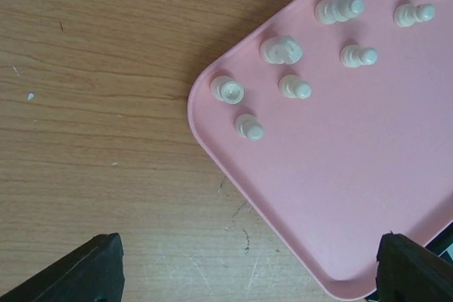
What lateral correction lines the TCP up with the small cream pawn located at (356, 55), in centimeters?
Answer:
6.9 cm to the right, more or less.
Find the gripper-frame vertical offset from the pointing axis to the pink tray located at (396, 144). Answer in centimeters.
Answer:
Go 5.5 cm down.
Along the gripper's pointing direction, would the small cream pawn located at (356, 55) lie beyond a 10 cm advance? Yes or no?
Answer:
Yes
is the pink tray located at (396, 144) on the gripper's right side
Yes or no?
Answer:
Yes
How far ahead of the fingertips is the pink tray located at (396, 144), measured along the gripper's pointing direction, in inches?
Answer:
6.8 in from the fingertips.
